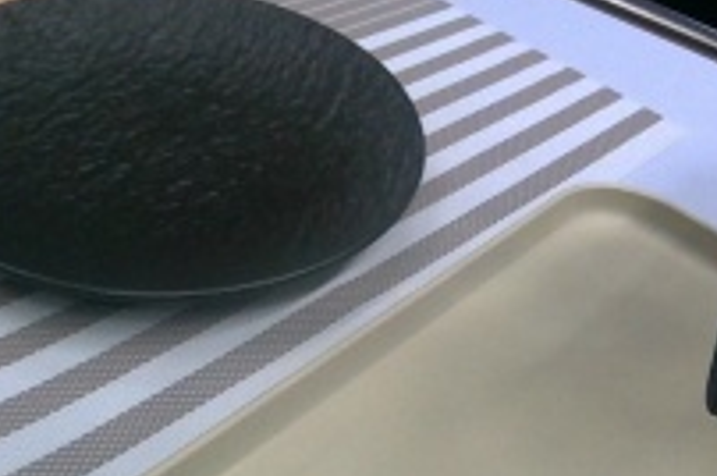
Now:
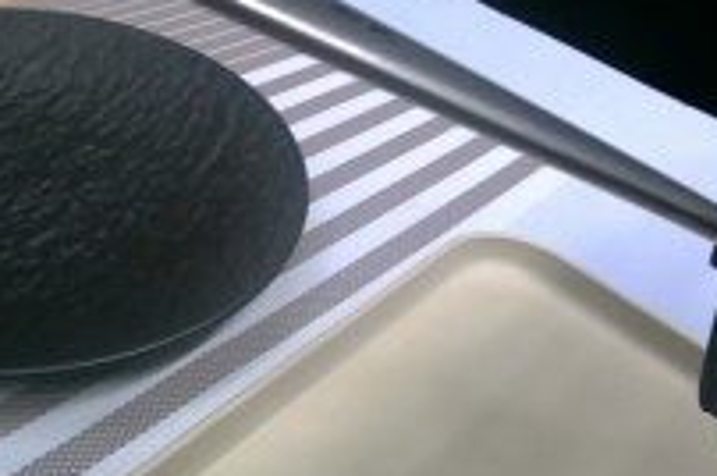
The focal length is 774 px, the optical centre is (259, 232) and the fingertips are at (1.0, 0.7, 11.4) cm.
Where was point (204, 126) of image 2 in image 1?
[320, 86]
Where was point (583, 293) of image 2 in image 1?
[699, 242]
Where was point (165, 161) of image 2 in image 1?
[286, 119]
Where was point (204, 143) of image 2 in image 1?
[321, 102]
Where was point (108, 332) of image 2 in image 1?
[249, 264]
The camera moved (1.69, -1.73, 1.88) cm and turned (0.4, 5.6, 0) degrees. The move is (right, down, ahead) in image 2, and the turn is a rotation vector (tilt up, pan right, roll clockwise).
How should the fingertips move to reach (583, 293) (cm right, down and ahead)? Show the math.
Match in image 1: (699, 242)
Lens distortion: small
Corrected for the turn = (699, 242) rotated by (-0.4, -5.6, 0) degrees = (604, 247)
Shift in y = 247 − 293 = -46 px
Pixels from centre = 247 − 232 = 15 px
Depth = (focal length × move down − pixels from centre × move ahead) ÷ shift = (774 × (-1.73) − 15 × 1.88) ÷ (-46) = (-1339.02 − 28.2) ÷ (-46) = -1367.22 ÷ (-46) = 29.7 cm
Right of the camera = (x − centre x) × depth ÷ focal length = (583 − 259) × 29.7 ÷ 774 = 12.4 cm
Down from the camera = (y − centre y) × depth ÷ focal length = (293 − 232) × 29.7 ÷ 774 = 2.3 cm
From the fingertips = (right, down, depth) − fingertips = (12.4, 2.3, 29.7) − (1.0, 0.7, 11.4) = (11.4, 1.6, 18.3) cm
Would the fingertips close on that exact spot? no
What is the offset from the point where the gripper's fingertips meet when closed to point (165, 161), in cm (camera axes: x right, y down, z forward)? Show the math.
Match in image 1: (286, 119)
Lens distortion: small
Corrected for the turn = (286, 119) rotated by (-0.4, -5.6, 0) degrees = (210, 124)
Shift in x = 210 − 165 = 45 px
Pixels from centre = 210 − 259 = -49 px
Depth = (focal length × move right − pixels from centre × move ahead) ÷ shift = (774 × 1.69 − (-49) × 1.88) ÷ 45 = (1308.06 − (-92.12)) ÷ 45 = 1400.18 ÷ 45 = 31.1 cm
Right of the camera = (x − centre x) × depth ÷ focal length = (165 − 259) × 31.1 ÷ 774 = -3.8 cm
Down from the camera = (y − centre y) × depth ÷ focal length = (161 − 232) × 31.1 ÷ 774 = -2.9 cm
From the fingertips = (right, down, depth) − fingertips = (-3.8, -2.9, 31.1) − (1.0, 0.7, 11.4) = (-4.8, -3.6, 19.7) cm
Would the fingertips close on that exact spot? no
